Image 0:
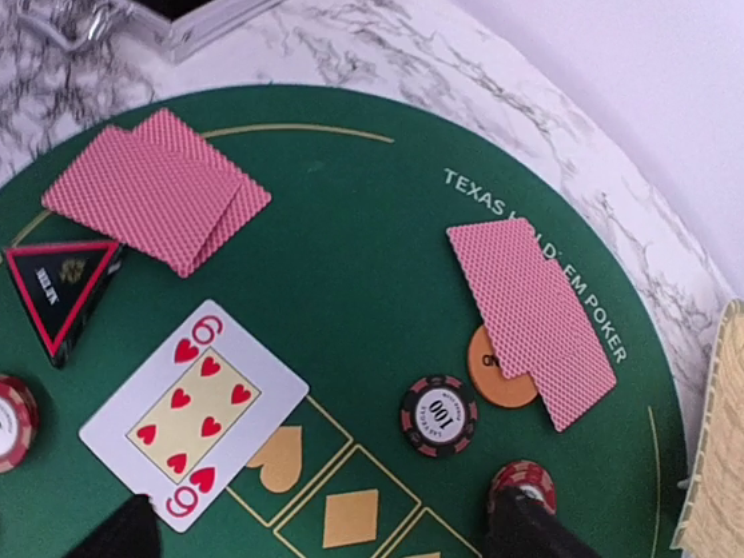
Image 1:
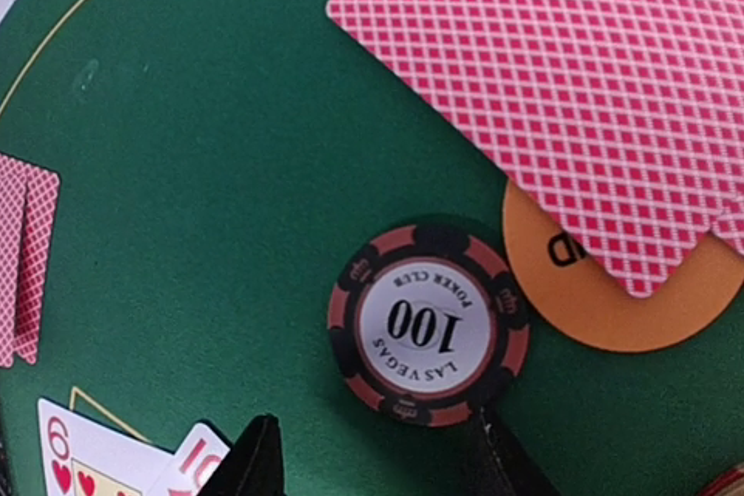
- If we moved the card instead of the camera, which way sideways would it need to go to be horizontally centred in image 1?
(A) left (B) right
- (A) left
